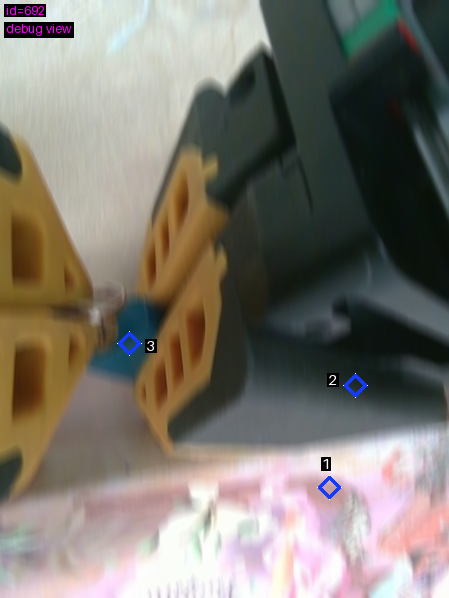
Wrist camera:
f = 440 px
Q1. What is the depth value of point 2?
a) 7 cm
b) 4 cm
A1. a

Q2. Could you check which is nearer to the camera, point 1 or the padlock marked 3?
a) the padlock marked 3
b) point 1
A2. a

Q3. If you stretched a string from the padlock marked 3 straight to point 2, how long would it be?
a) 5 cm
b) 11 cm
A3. a

